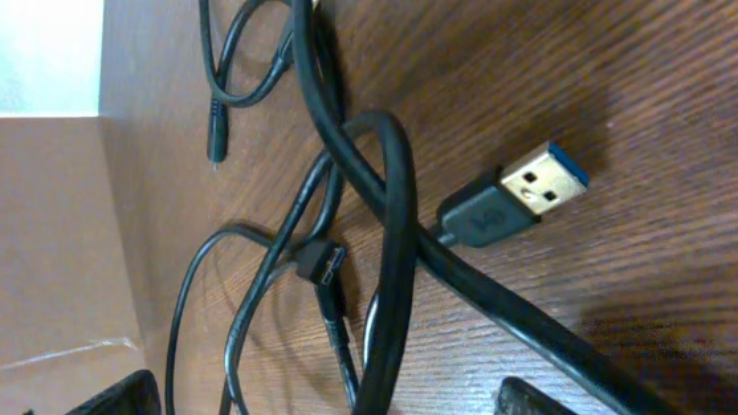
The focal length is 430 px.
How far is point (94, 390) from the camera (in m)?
0.663
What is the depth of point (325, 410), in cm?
20.1
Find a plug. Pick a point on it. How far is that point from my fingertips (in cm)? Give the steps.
Where the fingertips would meet: pixel (330, 395), depth ≈ 9.5 cm
Plug: pixel (498, 206), depth ≈ 9.6 cm
Ahead = object depth - fingertip depth = 9.6 - 9.5 = 0.1 cm
Right of the fingertips ≈ 3.8 cm
Down from the fingertips ≈ -4.2 cm
Total distance = √(ahead² + right² + down²) = √(0.1² + 3.8² + (-4.2)²) = 5.7 cm
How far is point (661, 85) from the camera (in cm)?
7.7
